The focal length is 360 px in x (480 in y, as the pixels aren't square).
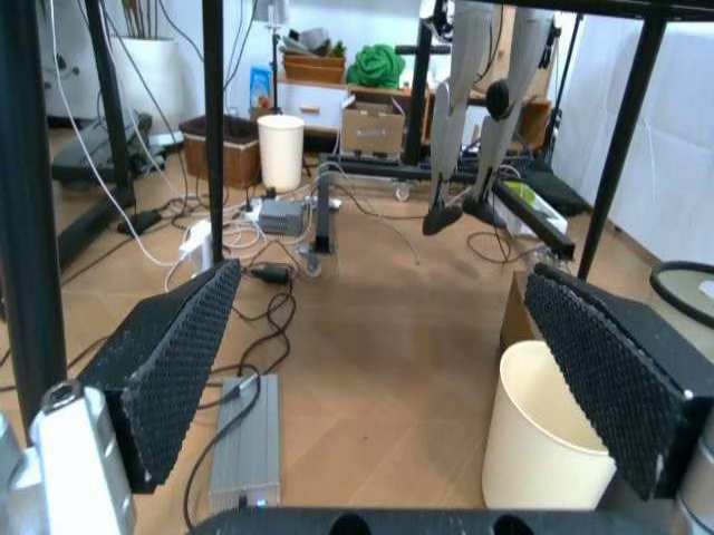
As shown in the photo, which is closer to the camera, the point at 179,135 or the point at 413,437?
the point at 413,437

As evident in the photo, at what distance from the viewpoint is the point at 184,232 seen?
1.538 meters

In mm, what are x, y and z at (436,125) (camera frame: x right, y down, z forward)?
(399, -532, 1786)

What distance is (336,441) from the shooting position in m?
0.855

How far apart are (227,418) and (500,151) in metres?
1.126

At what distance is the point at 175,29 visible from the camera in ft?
7.898

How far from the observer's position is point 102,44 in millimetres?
1441

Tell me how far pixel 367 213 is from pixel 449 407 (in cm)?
102.9

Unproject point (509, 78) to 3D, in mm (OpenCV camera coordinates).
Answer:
(520, -486, 1228)

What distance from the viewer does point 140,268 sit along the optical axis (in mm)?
1310

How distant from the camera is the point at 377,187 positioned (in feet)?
7.040

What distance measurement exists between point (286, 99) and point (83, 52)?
4.483 feet

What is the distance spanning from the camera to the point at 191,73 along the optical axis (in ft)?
8.234

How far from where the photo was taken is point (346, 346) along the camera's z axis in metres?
1.105

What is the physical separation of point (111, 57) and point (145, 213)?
1.613 feet

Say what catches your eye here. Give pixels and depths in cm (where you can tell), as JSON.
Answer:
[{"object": "cream bin", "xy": [547, 429]}, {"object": "grey power brick", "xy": [248, 445], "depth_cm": 77.9}]

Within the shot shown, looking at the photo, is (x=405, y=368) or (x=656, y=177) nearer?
(x=405, y=368)

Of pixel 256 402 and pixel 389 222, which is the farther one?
pixel 389 222
